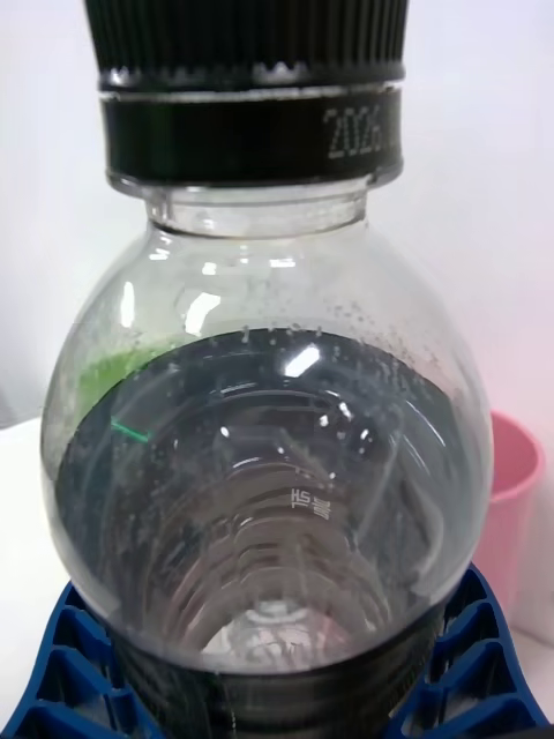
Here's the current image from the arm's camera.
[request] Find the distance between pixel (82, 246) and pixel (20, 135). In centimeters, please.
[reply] 20.4 cm or so.
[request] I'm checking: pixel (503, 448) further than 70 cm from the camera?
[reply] No.
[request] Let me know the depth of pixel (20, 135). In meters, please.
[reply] Roughly 0.700 m.
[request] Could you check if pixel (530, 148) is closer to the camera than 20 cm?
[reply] No.
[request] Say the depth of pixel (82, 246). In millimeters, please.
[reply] It's roughly 694 mm from the lens.
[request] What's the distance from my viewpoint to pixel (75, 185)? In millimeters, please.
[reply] Depth: 661 mm.
